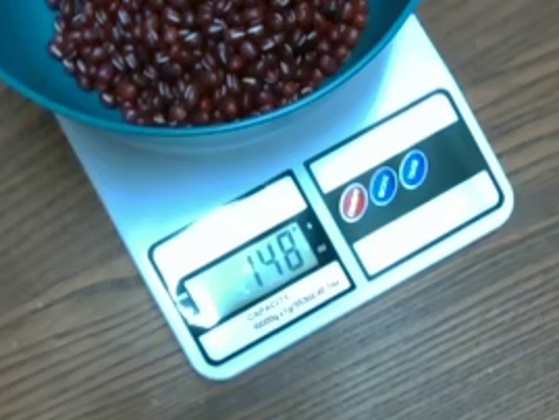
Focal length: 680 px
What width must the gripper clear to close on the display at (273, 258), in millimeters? 20 millimeters
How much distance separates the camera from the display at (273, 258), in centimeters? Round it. 28 centimeters
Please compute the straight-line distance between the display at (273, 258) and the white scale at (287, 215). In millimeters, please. 19 millimeters
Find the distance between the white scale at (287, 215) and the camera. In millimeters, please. 277 millimeters
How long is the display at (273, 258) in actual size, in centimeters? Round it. 5 centimeters
